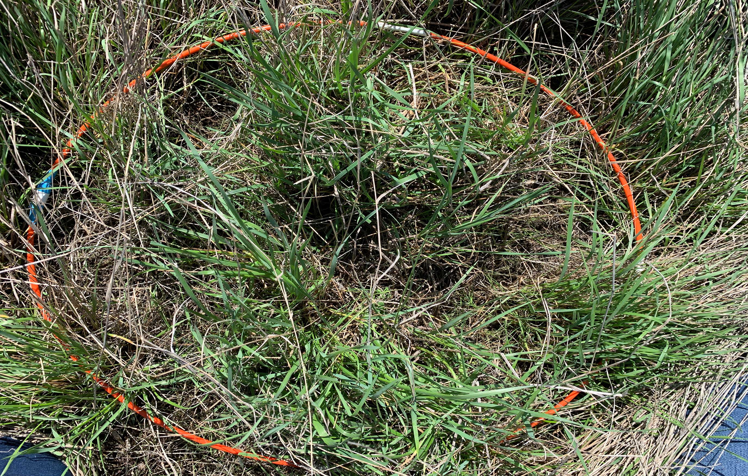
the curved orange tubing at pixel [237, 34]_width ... 48.0 centimeters
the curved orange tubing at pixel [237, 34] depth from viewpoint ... 52.8 centimeters
